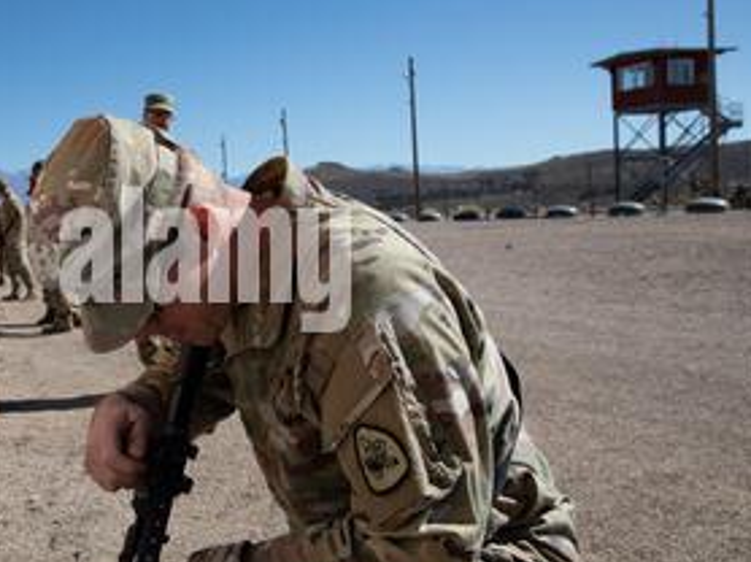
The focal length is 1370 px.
Straight-line distance, the soldier in camouflage uniform at pixel column 339, row 444 to the rifle at pixel column 149, row 522: 0.3m.
